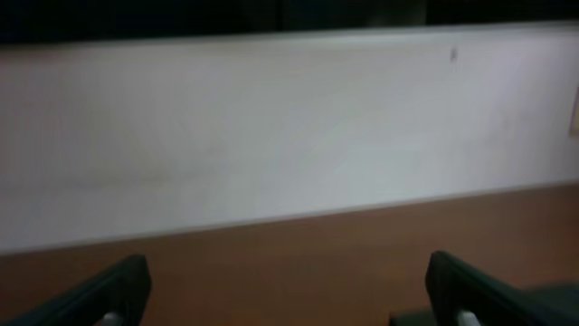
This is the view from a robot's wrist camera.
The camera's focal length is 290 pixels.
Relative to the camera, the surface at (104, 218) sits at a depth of 61.1 cm.
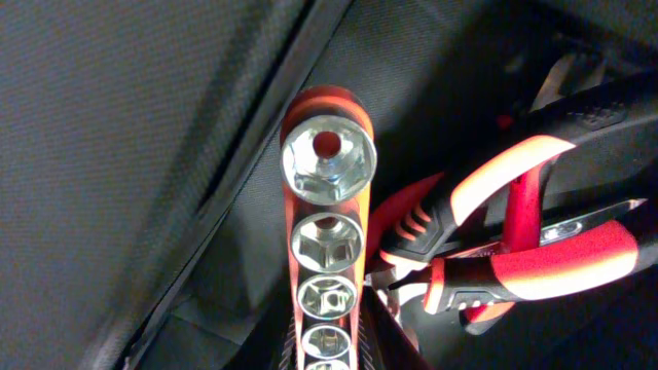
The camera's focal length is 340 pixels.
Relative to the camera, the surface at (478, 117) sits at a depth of 12.3 cm.
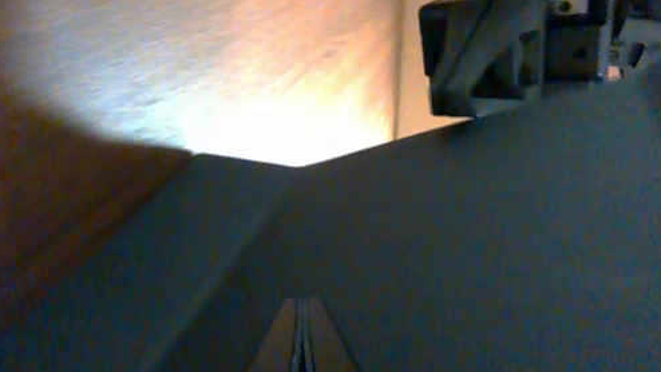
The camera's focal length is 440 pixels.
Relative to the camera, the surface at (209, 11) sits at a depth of 29.0 cm.
